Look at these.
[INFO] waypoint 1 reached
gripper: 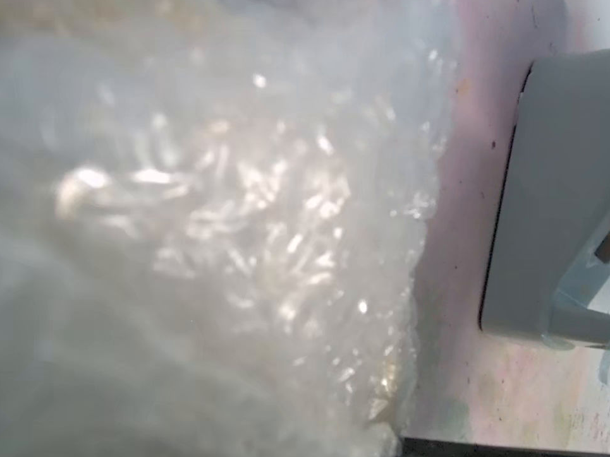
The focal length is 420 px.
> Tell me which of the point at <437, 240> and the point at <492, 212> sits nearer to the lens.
the point at <437, 240>
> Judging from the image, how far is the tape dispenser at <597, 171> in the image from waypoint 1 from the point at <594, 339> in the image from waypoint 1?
~6.0cm
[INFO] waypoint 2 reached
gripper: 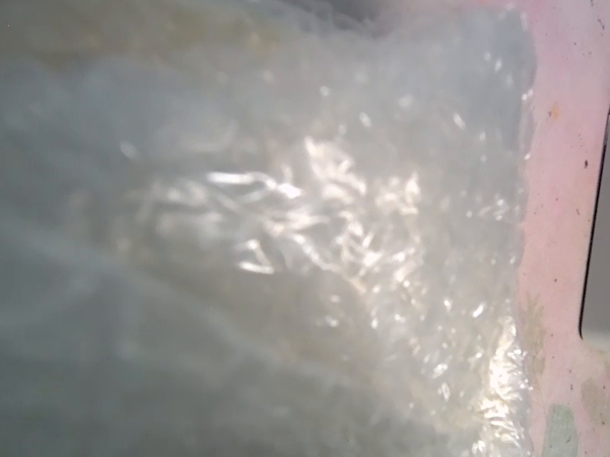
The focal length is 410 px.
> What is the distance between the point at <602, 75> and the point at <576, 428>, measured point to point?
~14.8cm
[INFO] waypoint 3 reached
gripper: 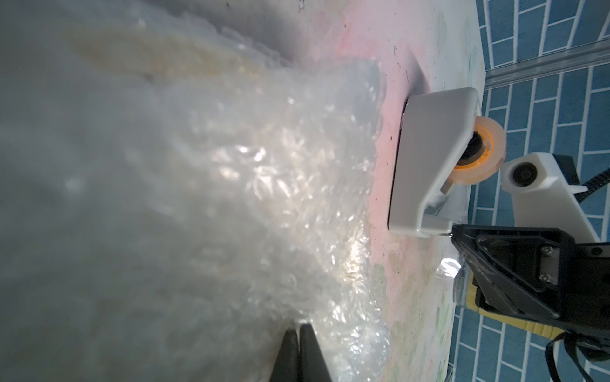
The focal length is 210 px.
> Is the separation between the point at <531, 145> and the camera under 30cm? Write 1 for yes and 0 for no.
0
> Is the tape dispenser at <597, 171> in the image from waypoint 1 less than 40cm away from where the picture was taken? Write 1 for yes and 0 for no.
1
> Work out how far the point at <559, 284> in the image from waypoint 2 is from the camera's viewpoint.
~14.4cm
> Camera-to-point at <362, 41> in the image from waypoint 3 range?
~12.7cm
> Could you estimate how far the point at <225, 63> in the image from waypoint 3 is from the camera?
~6.7cm
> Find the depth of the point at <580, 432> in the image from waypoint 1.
~31.0cm
